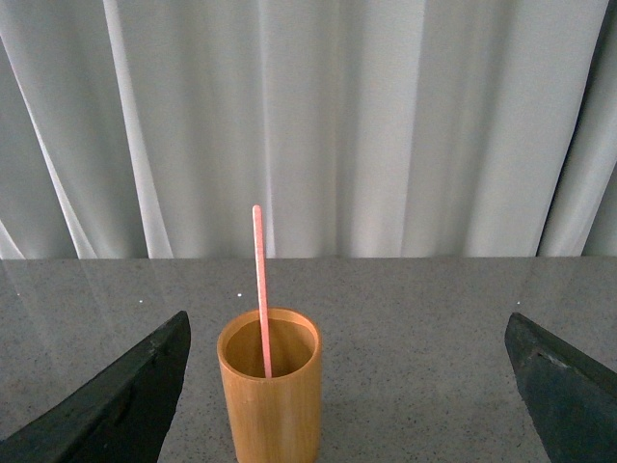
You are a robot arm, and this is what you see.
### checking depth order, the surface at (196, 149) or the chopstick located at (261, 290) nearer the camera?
The chopstick located at (261, 290) is closer to the camera.

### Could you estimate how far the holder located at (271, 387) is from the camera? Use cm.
About 27.0 cm from the camera.

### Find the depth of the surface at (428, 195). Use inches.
I'd say 23.1 in.

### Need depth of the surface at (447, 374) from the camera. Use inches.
That's 17.0 in.

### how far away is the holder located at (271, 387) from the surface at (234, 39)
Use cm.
About 43.8 cm.

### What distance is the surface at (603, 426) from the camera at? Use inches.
The depth is 2.8 in.

